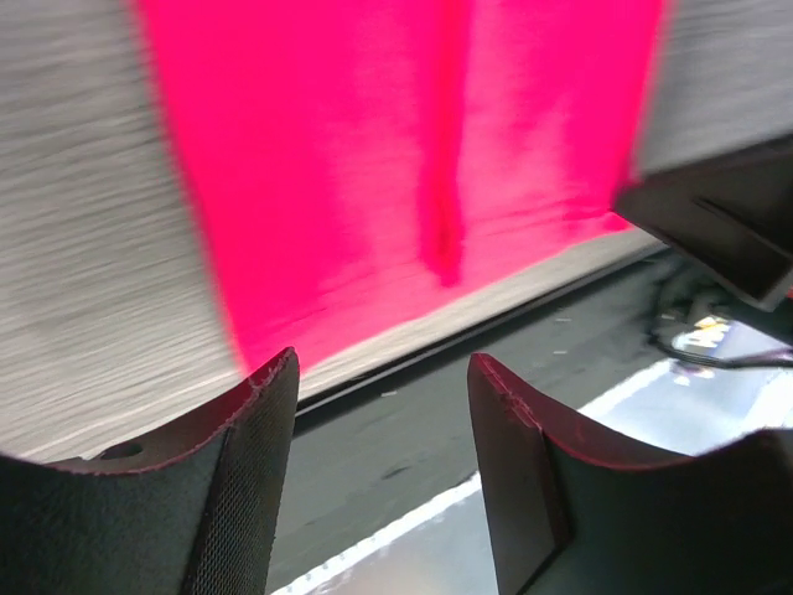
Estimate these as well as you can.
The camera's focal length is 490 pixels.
Prompt: Along the approach direction, how far must the gripper still advance to reach the red-pink cloth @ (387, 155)? Use a full sentence.
Response: The approach depth from the fingertips to the red-pink cloth is about 7.4 cm.

